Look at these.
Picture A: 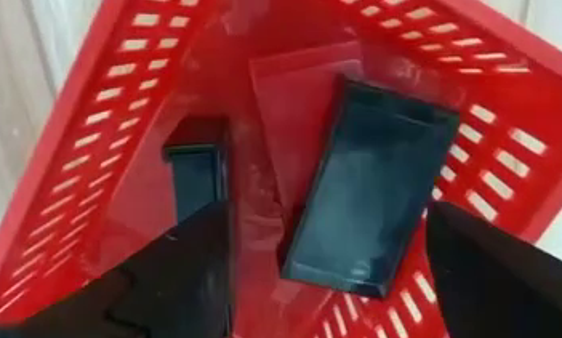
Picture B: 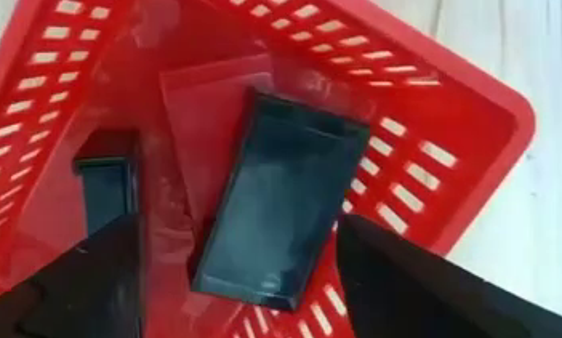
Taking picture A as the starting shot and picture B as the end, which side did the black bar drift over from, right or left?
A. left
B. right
B. right
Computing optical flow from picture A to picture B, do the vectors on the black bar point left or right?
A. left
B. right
A. left
